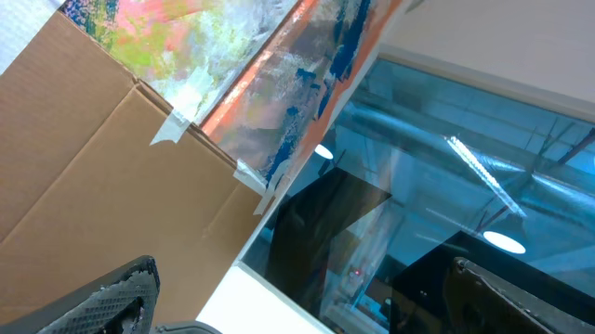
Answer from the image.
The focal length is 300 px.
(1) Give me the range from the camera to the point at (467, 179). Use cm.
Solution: 90.4 cm.
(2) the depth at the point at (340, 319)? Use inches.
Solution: 33.0 in.
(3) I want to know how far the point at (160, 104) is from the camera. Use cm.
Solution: 49.7 cm.
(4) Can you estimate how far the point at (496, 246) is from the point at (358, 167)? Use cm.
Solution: 44.6 cm.
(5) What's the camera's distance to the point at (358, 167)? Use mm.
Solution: 1004 mm.
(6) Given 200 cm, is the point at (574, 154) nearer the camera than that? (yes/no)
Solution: Yes.
